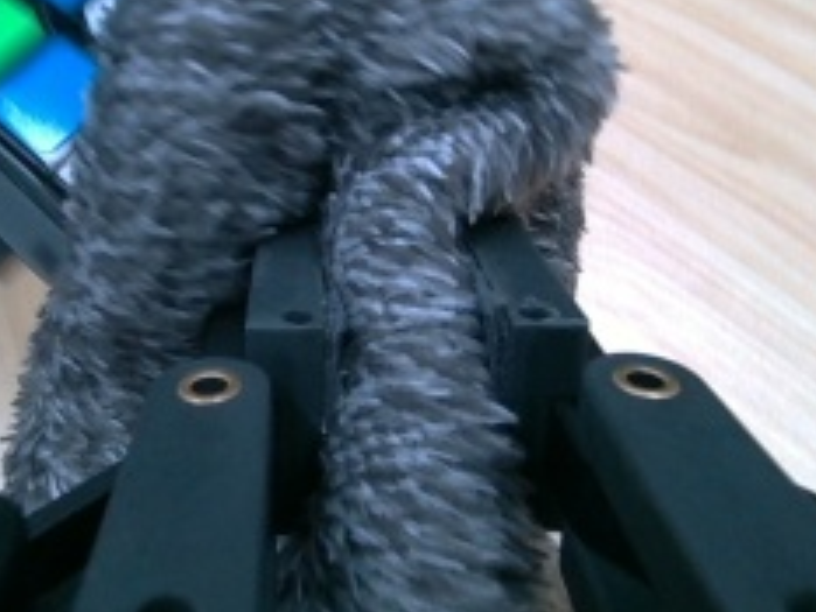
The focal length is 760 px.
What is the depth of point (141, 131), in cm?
8.6
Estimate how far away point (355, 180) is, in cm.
8.9
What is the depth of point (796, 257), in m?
0.252
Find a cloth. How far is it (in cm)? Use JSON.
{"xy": [334, 50], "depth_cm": 8.7}
